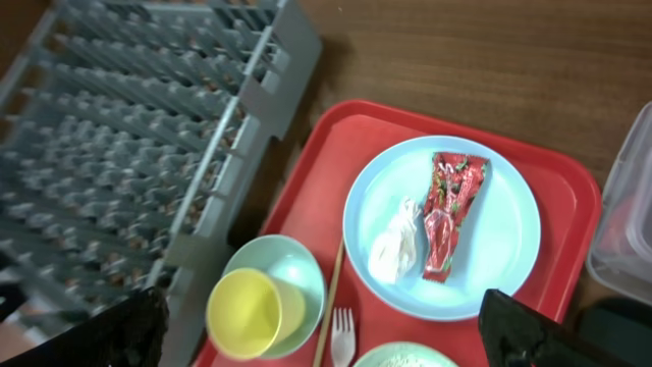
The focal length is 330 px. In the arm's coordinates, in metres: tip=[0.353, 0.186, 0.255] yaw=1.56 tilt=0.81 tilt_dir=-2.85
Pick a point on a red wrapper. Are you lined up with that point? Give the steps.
Red wrapper: at (447, 208)
Spot straight below the gripper: (399, 301)
Error right in the image ~ 0.053 m
Error up in the image ~ 0.089 m
Image right, in the arm's axes = (cos(yaw), sin(yaw)) = (cos(1.56), sin(1.56)) = (0.011, 1.000)
Image up, in the arm's axes = (-sin(yaw), cos(yaw)) = (-1.000, 0.011)
Move = error right * image right + error up * image up = 0.053 * (0.011, 1.000) + 0.089 * (-1.000, 0.011) = (-0.088, 0.054) m
Goal = tip + move = (0.353, 0.186) + (-0.088, 0.054) = (0.265, 0.240) m
Distance to move = sqrt((-0.088)**2 + 0.054**2) = 0.103 m
Lined up (within 0.02 m)? 0.103 >= 0.02, so no
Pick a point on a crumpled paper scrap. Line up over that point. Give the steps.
Crumpled paper scrap: at (395, 245)
Spot straight below the gripper: (399, 301)
Error right in the image ~ -0.001 m
Error up in the image ~ 0.055 m
Image right, in the arm's axes = (cos(yaw), sin(yaw)) = (cos(1.56), sin(1.56)) = (0.011, 1.000)
Image up, in the arm's axes = (-sin(yaw), cos(yaw)) = (-1.000, 0.011)
Move = error right * image right + error up * image up = -0.001 * (0.011, 1.000) + 0.055 * (-1.000, 0.011) = (-0.055, 0.000) m
Goal = tip + move = (0.353, 0.186) + (-0.055, 0.000) = (0.298, 0.186) m
Distance to move = sqrt((-0.055)**2 + 0.000**2) = 0.055 m
Lined up to begin with (within 0.02 m)? 0.055 >= 0.02, so no
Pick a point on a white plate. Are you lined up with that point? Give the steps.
White plate: at (489, 245)
Spot straight below the gripper: (399, 301)
Error right in the image ~ 0.087 m
Error up in the image ~ 0.052 m
Image right, in the arm's axes = (cos(yaw), sin(yaw)) = (cos(1.56), sin(1.56)) = (0.011, 1.000)
Image up, in the arm's axes = (-sin(yaw), cos(yaw)) = (-1.000, 0.011)
Move = error right * image right + error up * image up = 0.087 * (0.011, 1.000) + 0.052 * (-1.000, 0.011) = (-0.051, 0.088) m
Goal = tip + move = (0.353, 0.186) + (-0.051, 0.088) = (0.302, 0.274) m
Distance to move = sqrt((-0.051)**2 + 0.088**2) = 0.102 m
Lined up (within 0.02 m)? 0.102 >= 0.02, so no
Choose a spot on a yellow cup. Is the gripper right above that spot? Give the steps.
Yellow cup: at (245, 312)
Spot straight below the gripper: (399, 301)
Error right in the image ~ -0.143 m
Error up in the image ~ -0.012 m
Image right, in the arm's axes = (cos(yaw), sin(yaw)) = (cos(1.56), sin(1.56)) = (0.011, 1.000)
Image up, in the arm's axes = (-sin(yaw), cos(yaw)) = (-1.000, 0.011)
Move = error right * image right + error up * image up = -0.143 * (0.011, 1.000) + (-0.012) * (-1.000, 0.011) = (0.010, -0.143) m
Goal = tip + move = (0.353, 0.186) + (0.010, -0.143) = (0.363, 0.043) m
Distance to move = sqrt(0.010**2 + (-0.143)**2) = 0.143 m
Lined up (within 0.02 m)? 0.143 >= 0.02, so no
